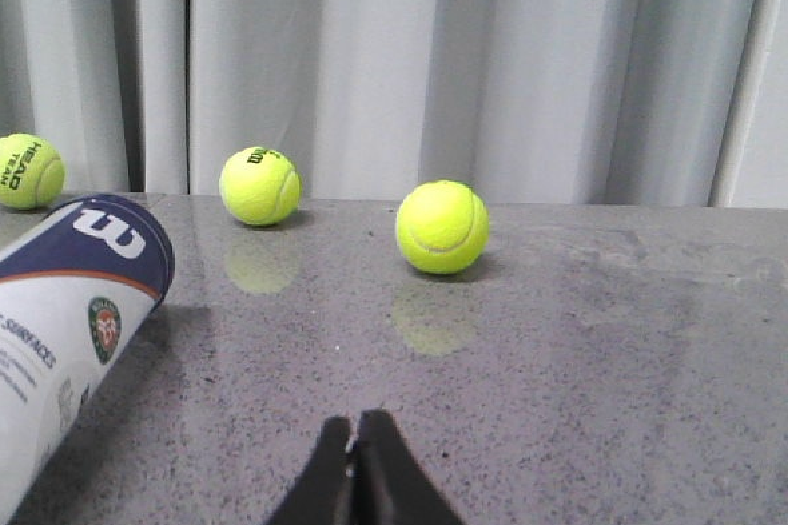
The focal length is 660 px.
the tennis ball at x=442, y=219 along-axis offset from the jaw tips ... 33.7 centimeters
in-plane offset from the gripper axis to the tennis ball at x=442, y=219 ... right: 5.3 centimeters and down: 4.5 centimeters
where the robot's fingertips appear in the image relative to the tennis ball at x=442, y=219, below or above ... below
